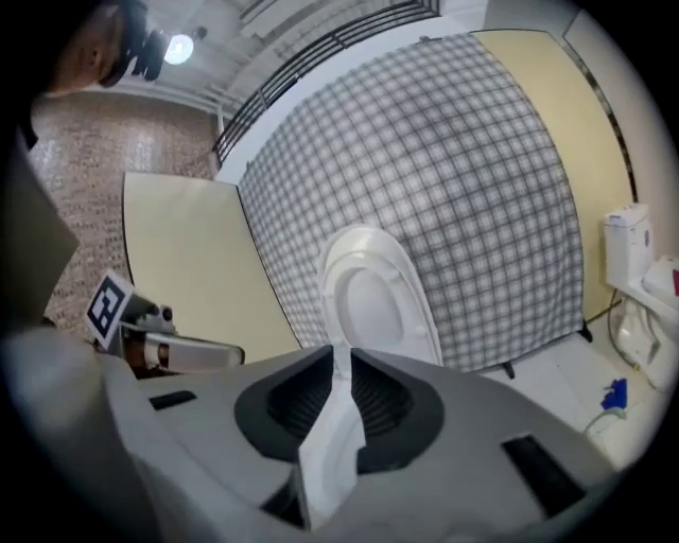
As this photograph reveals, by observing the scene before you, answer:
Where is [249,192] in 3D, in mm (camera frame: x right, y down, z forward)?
(-702, -604, 1086)

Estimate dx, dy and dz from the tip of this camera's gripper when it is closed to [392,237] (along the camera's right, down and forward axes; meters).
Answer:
(0.171, -0.156, 0.378)

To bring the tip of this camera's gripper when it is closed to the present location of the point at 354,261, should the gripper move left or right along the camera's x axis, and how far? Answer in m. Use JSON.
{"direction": "right", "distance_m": 0.056}

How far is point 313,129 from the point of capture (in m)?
0.677

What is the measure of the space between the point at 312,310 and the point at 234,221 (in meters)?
0.913

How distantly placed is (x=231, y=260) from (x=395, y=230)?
107.7cm

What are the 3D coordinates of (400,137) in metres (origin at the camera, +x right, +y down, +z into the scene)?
(0.258, -0.564, 0.543)

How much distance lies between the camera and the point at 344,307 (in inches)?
23.87

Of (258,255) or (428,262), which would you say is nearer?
(428,262)

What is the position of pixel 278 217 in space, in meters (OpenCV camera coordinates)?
(-0.400, -0.339, 0.983)

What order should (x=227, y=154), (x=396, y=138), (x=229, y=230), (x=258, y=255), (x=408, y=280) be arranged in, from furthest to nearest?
(x=227, y=154) → (x=258, y=255) → (x=229, y=230) → (x=396, y=138) → (x=408, y=280)

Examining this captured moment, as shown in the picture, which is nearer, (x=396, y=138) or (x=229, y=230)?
(x=396, y=138)

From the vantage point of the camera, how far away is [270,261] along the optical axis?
3.854ft

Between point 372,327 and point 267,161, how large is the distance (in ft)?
3.803

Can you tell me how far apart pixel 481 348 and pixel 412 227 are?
28.07 inches

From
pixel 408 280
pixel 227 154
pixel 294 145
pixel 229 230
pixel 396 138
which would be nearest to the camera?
pixel 408 280

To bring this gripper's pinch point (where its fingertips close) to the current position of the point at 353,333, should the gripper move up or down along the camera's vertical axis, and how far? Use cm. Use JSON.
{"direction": "down", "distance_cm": 19.9}

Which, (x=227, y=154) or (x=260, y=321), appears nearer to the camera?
(x=260, y=321)

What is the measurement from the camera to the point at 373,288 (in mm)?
556

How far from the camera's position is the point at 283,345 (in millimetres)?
1173

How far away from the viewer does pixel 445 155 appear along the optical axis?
49.8 centimetres

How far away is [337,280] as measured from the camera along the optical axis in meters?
0.561

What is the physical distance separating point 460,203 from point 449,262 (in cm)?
24.9

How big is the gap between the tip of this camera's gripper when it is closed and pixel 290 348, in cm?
131.5

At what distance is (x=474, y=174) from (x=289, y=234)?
100.7cm

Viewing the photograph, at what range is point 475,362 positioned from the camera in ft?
2.066

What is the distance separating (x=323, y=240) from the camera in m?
0.842
